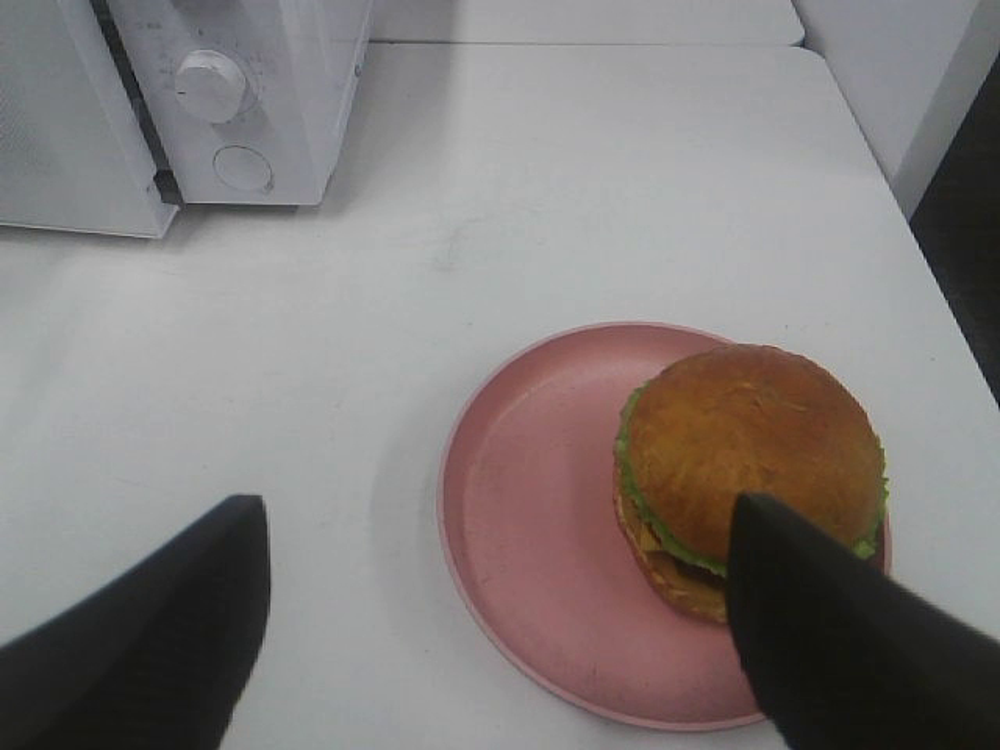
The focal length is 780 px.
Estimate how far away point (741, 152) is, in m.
0.586
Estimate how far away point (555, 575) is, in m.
0.364
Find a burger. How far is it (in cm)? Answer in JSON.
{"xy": [752, 446], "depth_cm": 30.3}
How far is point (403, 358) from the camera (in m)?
0.456
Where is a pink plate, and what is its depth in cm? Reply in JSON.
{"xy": [524, 517], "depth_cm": 38.2}
